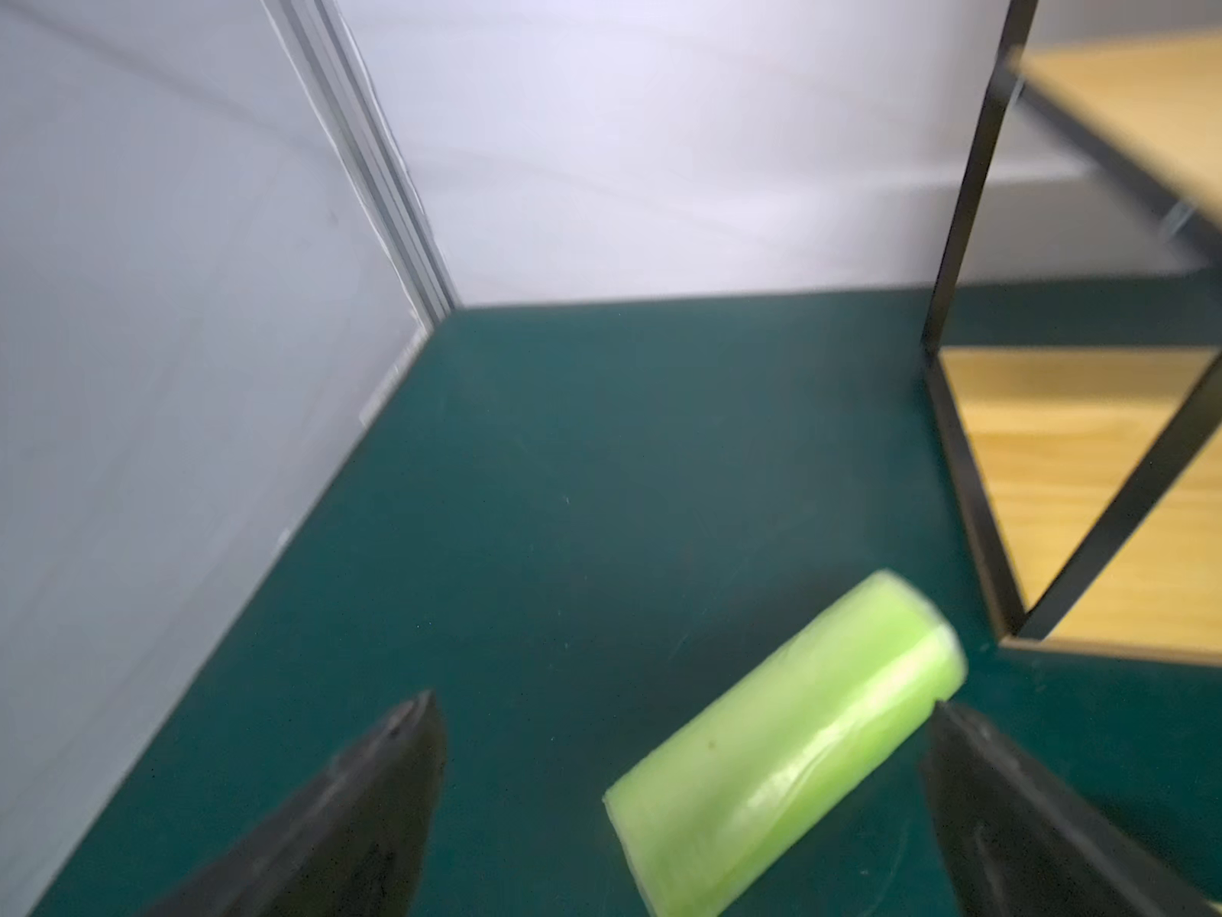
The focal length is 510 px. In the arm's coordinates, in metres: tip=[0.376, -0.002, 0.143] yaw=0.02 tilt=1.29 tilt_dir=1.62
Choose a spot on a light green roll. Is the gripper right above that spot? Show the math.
Light green roll: at (730, 791)
Spot straight below the gripper: (718, 858)
Offset right in the image: about 0.004 m
Offset up in the image: about 0.016 m
Image right, in the arm's axes = (cos(yaw), sin(yaw)) = (cos(0.02), sin(0.02)) = (1.000, 0.020)
Image up, in the arm's axes = (-sin(yaw), cos(yaw)) = (-0.020, 1.000)
Move = offset right * image right + offset up * image up = 0.004 * (1.000, 0.020) + 0.016 * (-0.020, 1.000) = (0.004, 0.016) m
Goal = tip + move = (0.376, -0.002) + (0.004, 0.016) = (0.380, 0.014) m
Distance to move = sqrt(0.004^2 + 0.016^2) = 0.016 m
Lined up (within 0.02 m)? 0.016 < 0.02, so yes
